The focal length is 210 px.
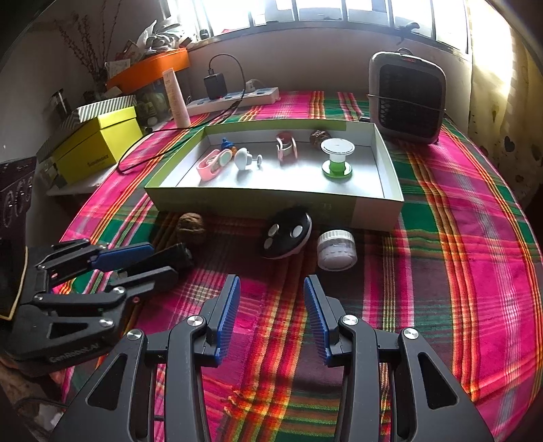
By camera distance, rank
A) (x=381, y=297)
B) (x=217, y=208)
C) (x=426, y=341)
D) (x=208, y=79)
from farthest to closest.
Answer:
(x=208, y=79)
(x=217, y=208)
(x=381, y=297)
(x=426, y=341)

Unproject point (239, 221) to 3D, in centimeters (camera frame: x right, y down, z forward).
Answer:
(-2.7, -0.5, 18.5)

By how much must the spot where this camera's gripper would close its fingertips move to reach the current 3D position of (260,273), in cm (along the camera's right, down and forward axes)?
(-0.8, -0.4, 2.1)

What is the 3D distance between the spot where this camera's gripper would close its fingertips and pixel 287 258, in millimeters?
32

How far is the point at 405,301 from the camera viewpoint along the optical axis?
0.116m

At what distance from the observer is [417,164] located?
207mm

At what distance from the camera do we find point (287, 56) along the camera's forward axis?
1.482ft

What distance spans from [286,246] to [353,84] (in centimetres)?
57.7

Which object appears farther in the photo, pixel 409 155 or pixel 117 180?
pixel 117 180

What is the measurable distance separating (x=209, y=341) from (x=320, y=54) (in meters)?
0.657

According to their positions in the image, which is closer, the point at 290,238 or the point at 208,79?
the point at 290,238

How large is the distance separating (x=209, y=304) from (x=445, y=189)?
10.12 inches

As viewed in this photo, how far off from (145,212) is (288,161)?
0.183 m

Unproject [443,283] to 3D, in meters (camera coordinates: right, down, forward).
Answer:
(0.133, 0.043, 0.115)

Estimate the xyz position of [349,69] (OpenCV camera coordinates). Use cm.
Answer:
(22.4, -44.4, 43.0)

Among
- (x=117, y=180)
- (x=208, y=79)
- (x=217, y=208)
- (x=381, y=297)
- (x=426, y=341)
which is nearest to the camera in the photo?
(x=426, y=341)

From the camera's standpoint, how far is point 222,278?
15.2 centimetres

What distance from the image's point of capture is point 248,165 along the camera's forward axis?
0.232 m

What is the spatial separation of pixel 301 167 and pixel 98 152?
0.466 m

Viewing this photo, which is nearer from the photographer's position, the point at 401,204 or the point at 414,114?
the point at 401,204

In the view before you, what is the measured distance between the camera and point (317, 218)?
163 millimetres

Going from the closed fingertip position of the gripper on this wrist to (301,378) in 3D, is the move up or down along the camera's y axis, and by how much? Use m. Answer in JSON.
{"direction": "down", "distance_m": 0.052}

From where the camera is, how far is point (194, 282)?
0.154 metres

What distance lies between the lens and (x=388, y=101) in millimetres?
212

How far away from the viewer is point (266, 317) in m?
0.129

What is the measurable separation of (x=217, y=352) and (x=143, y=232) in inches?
7.26

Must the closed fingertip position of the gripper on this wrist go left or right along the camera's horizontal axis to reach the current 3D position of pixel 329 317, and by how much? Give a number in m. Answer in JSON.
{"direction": "right", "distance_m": 0.024}
